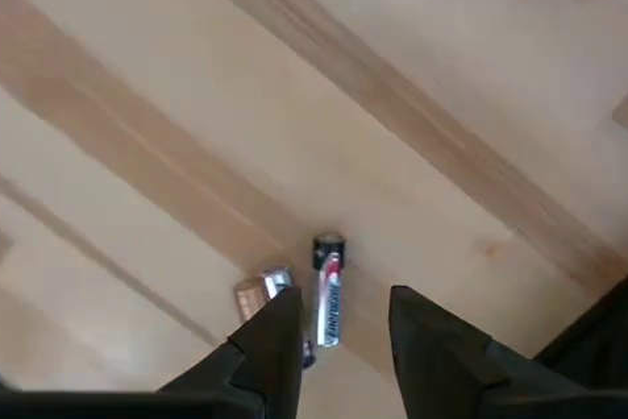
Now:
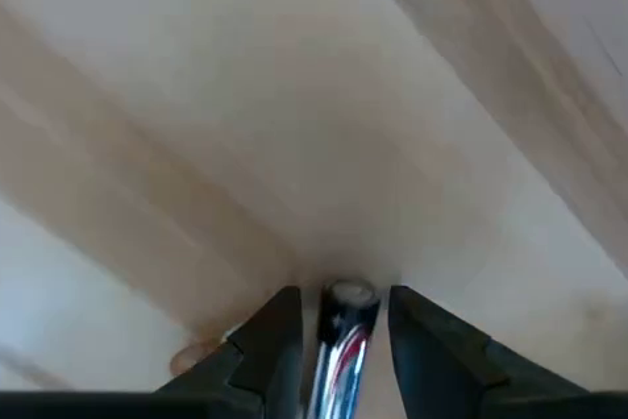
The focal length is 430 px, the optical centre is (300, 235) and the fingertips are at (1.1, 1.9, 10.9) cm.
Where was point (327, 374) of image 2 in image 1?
[318, 288]
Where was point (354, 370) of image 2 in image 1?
[335, 283]
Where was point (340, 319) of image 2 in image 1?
[321, 252]
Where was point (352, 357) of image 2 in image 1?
[332, 275]
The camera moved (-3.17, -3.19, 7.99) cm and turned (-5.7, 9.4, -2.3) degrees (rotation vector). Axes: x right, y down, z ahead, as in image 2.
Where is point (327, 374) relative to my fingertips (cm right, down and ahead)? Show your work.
In image 1: (318, 288)
Lens distortion: small
Without the rotation = (318, 288) rotated by (5.7, -9.4, 2.3) degrees = (246, 244)
Disparity in y = 244 − 374 = -130 px
Pixels from centre = 244 − 235 = 9 px
Depth = (focal length × move down − pixels from centre × move ahead) / disparity = (430 × (-3.19) − 9 × 7.99) / (-130) = (-1371.7 − 71.91) / (-130) = -1443.61 / (-130) = 11.1 cm
Right of the camera = (x − centre x) × depth / focal length = (327 − 300) × 11.1 / 430 = 0.7 cm
Down from the camera = (y − centre y) × depth / focal length = (374 − 235) × 11.1 / 430 = 3.6 cm
Offset = (right, down, depth) − fingertips = (0.7, 3.6, 11.1) − (1.1, 1.9, 10.9) = (-0.4, 1.7, 0.2) cm
Would closing now pinch that exact spot? maybe
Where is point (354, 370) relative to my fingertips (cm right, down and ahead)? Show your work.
In image 1: (335, 283)
Lens distortion: small
Without the rotation = (335, 283) rotated by (5.7, -9.4, 2.3) degrees = (263, 240)
Disparity in y = 240 − 370 = -130 px
Pixels from centre = 240 − 235 = 5 px
Depth = (focal length × move down − pixels from centre × move ahead) / disparity = (430 × (-3.19) − 5 × 7.99) / (-130) = (-1371.7 − 39.95) / (-130) = -1411.65 / (-130) = 10.9 cm
Right of the camera = (x − centre x) × depth / focal length = (354 − 300) × 10.9 / 430 = 1.4 cm
Down from the camera = (y − centre y) × depth / focal length = (370 − 235) × 10.9 / 430 = 3.4 cm
Offset = (right, down, depth) − fingertips = (1.4, 3.4, 10.9) − (1.1, 1.9, 10.9) = (0.3, 1.5, 0.0) cm
Would closing now pinch that exact spot? maybe
